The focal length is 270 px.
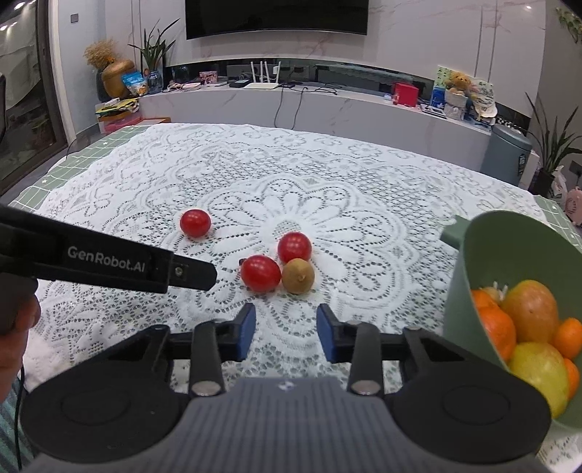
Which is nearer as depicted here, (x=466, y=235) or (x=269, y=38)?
(x=466, y=235)

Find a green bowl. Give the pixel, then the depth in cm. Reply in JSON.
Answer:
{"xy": [509, 247], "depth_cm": 18.7}

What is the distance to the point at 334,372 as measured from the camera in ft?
0.554

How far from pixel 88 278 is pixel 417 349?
0.365ft

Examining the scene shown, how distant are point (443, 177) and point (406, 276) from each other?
0.872 feet

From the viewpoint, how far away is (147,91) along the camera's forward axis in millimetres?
1674

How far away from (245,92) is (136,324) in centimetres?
159.6

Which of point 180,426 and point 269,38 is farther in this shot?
point 269,38

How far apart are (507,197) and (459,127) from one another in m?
1.118

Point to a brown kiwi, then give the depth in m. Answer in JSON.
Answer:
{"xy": [298, 275], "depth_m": 0.207}

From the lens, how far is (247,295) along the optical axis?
21.8cm

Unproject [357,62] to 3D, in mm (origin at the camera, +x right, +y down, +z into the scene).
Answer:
(431, -1112, 1354)

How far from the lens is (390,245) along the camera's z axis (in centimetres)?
26.5

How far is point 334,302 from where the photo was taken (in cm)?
21.4

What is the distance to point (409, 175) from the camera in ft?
1.279

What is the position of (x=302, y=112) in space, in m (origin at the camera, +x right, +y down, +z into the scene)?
(0.089, -0.757, 1.435)

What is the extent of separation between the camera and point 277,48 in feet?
4.648

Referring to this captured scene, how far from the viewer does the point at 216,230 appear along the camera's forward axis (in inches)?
11.00

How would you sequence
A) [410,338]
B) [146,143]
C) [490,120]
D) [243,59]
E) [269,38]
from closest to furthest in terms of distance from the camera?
[410,338], [146,143], [490,120], [269,38], [243,59]
